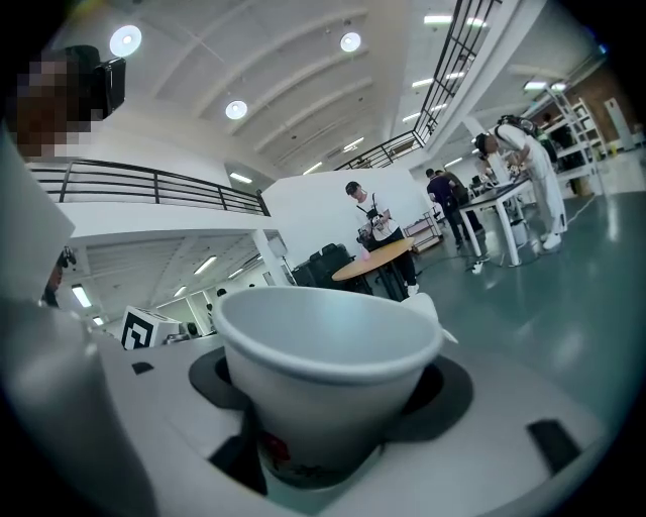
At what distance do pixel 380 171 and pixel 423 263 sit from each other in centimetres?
238.5

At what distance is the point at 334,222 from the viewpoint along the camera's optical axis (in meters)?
3.787

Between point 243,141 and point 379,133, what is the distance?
6593 mm

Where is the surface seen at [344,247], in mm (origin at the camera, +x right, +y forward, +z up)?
(446, 3296, 207)

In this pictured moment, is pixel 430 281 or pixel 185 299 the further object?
pixel 185 299

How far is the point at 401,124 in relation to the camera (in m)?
5.309

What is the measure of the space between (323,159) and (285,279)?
22.811 ft

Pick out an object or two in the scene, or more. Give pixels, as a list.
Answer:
- paper cup [320, 353]

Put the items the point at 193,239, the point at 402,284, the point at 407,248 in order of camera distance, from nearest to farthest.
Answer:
the point at 407,248, the point at 402,284, the point at 193,239

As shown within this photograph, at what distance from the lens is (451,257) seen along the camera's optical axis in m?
1.990

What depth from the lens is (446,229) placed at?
353.1cm

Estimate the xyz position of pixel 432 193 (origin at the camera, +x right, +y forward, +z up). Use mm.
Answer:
(1918, 2255, 1136)

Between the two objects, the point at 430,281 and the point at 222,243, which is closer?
the point at 430,281

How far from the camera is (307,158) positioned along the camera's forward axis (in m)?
6.841

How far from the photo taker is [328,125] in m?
5.302

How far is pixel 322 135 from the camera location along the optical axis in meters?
5.746

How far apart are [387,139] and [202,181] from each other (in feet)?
26.813

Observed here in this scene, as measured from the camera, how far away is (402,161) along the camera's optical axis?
14.068 feet
